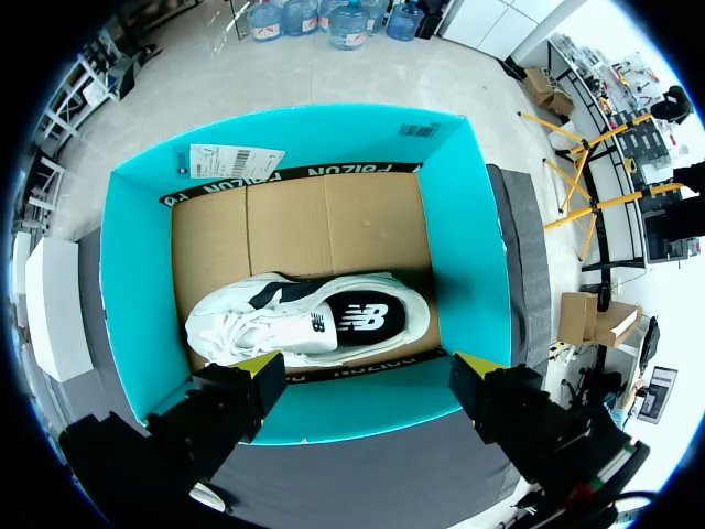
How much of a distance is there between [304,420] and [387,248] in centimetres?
23.7

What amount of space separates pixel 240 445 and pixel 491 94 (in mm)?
2496

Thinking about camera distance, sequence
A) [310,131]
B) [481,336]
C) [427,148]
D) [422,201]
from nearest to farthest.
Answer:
[310,131] → [481,336] → [427,148] → [422,201]

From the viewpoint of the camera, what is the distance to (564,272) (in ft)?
4.504

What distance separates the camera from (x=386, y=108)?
0.172 meters

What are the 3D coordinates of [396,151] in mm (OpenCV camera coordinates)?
(33, -147, 257)

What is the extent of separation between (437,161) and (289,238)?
0.219 metres

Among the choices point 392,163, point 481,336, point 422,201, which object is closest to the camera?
point 481,336

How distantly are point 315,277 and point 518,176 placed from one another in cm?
45.0

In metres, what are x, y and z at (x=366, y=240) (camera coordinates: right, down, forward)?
(-0.004, -0.041, 0.314)

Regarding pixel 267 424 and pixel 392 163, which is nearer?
pixel 267 424

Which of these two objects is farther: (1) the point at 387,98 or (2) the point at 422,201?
(1) the point at 387,98

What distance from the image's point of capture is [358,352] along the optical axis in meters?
0.225

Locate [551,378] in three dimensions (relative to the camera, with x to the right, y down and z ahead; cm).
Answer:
(152.1, 89.7, 133.0)

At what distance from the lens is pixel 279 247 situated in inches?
11.59

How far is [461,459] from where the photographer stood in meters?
0.337

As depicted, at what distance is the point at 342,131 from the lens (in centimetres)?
20.2

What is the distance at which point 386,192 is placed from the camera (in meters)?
0.321

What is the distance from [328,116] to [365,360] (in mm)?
294

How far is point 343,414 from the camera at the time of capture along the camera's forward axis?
18.5cm

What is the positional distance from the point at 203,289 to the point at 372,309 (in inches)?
9.53

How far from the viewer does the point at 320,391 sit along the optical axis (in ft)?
0.778

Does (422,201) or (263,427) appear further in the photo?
(422,201)
